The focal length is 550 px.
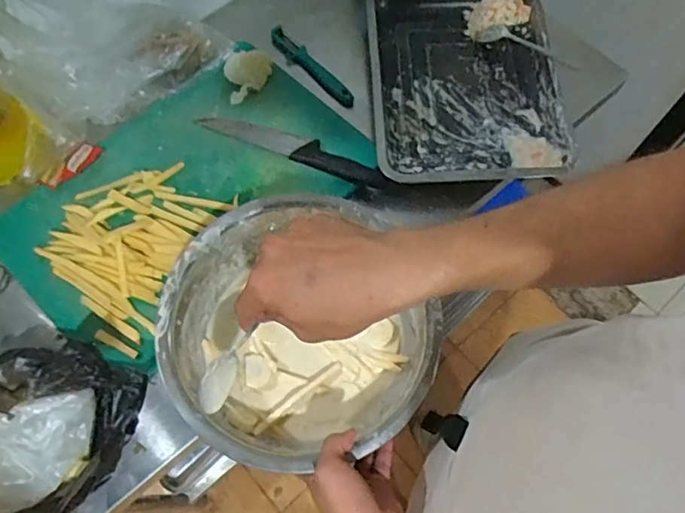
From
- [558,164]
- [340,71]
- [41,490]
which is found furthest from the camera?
[340,71]

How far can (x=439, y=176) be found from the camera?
0.694 m

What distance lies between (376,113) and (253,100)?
0.552ft

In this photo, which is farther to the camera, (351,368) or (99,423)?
(351,368)

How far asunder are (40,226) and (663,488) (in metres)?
0.687

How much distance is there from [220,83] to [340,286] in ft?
1.660

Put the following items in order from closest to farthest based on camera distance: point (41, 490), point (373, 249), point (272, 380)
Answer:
point (373, 249)
point (41, 490)
point (272, 380)

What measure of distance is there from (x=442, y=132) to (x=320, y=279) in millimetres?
461

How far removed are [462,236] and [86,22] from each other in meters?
0.567

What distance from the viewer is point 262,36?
816 mm

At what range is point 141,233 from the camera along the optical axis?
0.667 metres

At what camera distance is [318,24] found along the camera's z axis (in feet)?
2.659

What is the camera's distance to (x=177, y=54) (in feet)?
2.283

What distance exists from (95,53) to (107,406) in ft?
1.432

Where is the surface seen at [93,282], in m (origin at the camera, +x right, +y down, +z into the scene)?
(-0.291, 0.030, 0.642)

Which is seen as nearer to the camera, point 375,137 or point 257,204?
point 257,204

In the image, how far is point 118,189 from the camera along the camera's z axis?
0.691m

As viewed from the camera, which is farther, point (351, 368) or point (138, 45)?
point (138, 45)

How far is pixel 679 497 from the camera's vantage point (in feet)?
0.676

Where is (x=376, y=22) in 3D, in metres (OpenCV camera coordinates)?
(0.049, -0.337, 0.791)

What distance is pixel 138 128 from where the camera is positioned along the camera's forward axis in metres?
0.731

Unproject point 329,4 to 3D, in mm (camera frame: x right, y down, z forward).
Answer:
(-20, -377, 823)

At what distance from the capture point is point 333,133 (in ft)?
2.387
